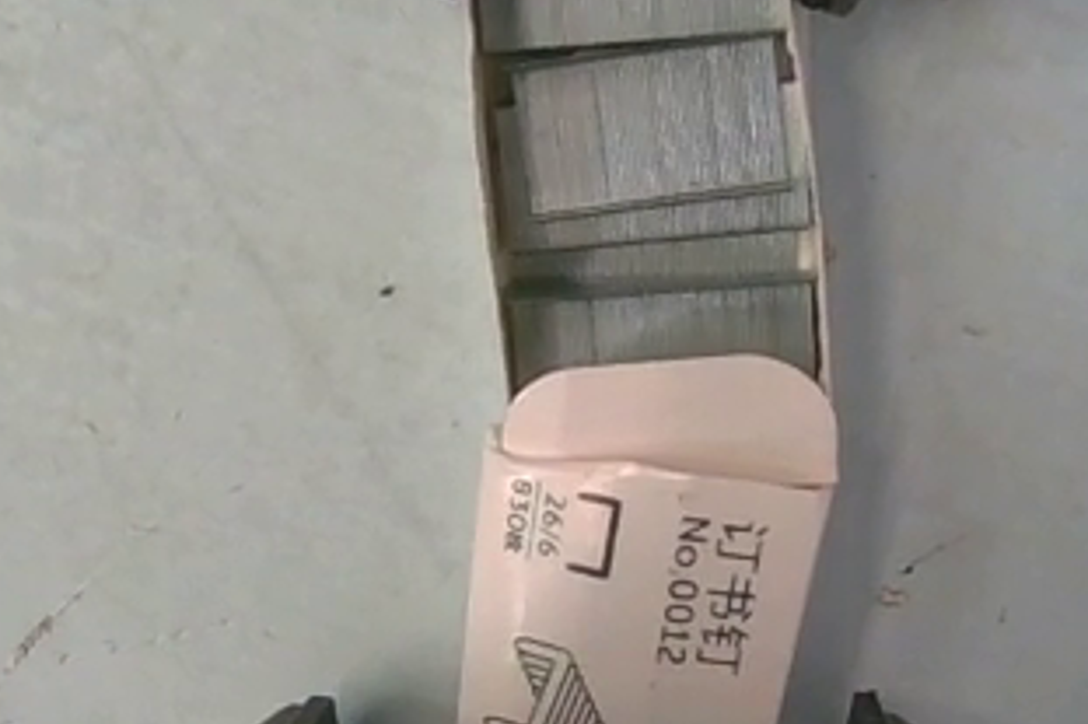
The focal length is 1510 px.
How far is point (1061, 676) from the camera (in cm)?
15.0
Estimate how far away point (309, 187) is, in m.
0.138
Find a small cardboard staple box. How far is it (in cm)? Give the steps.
Location: (666, 442)
Opposite edges: (510, 372), (825, 382)
Apparent span = sqrt((825 - 510)^2 + (382 - 372)^2) = 315 px
Physical span: about 2.7 cm
Depth = focal length * physical span / apparent span = 1510 * 2.7 / 315 = 12.9 cm
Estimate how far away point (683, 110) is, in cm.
12.5
